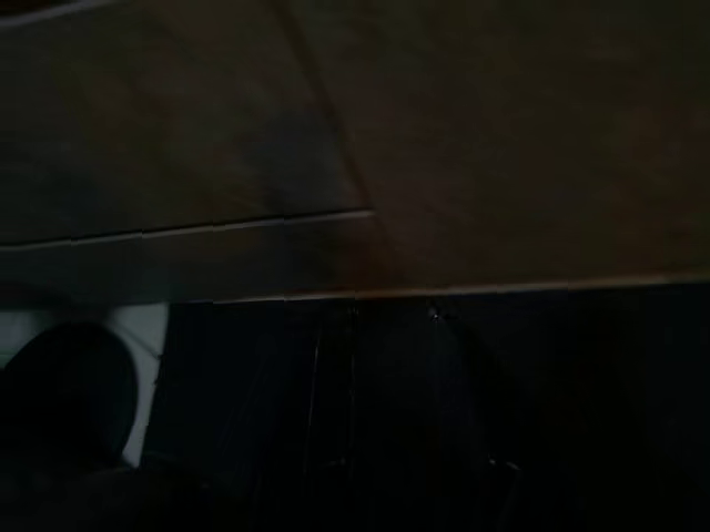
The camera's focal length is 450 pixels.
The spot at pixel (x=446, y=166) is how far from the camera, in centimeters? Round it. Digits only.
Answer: 34
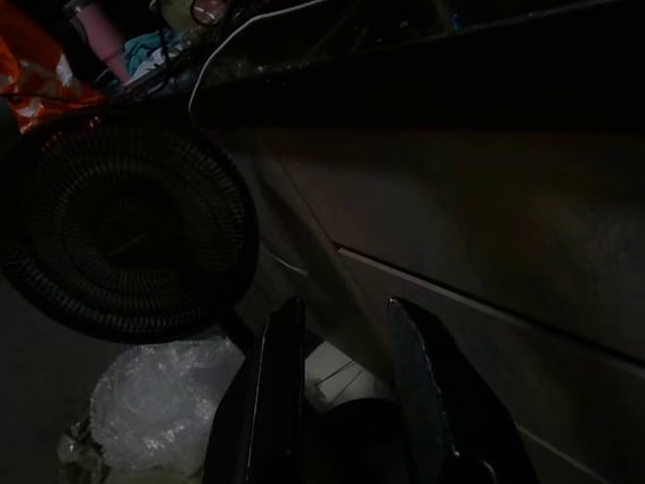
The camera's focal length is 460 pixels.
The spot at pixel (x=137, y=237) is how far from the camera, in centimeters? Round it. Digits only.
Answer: 69
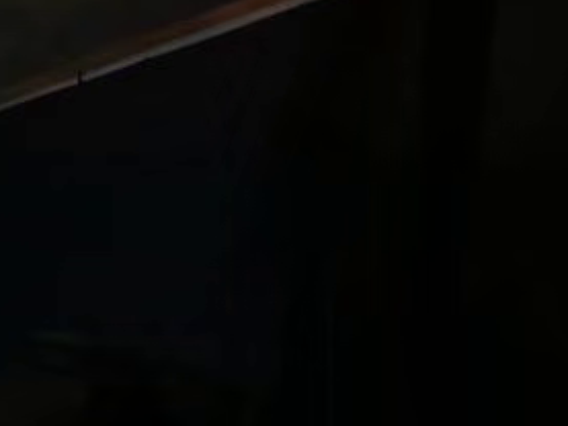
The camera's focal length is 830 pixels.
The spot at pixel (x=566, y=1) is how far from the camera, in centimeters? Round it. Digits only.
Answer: 59
